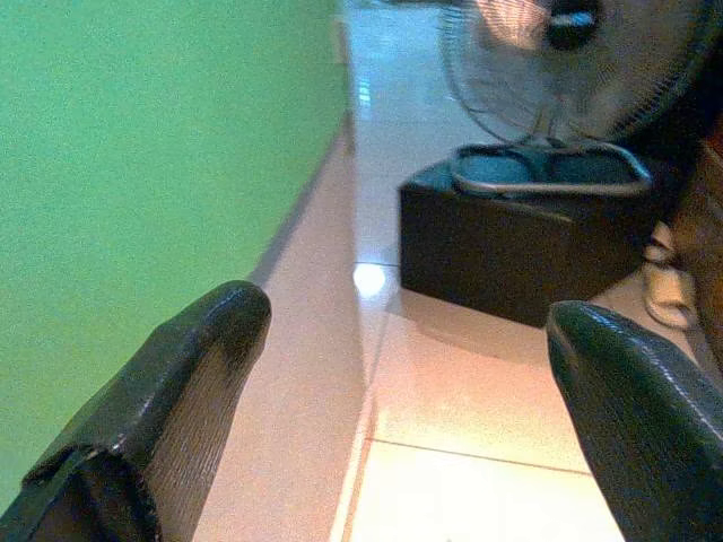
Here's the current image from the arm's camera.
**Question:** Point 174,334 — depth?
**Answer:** 74 mm

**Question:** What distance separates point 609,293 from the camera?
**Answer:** 1027 mm

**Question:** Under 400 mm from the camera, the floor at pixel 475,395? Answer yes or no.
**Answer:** no

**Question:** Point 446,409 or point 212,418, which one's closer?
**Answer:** point 212,418

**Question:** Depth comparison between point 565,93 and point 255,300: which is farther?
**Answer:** point 565,93

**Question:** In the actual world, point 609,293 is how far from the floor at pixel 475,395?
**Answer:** 417 mm

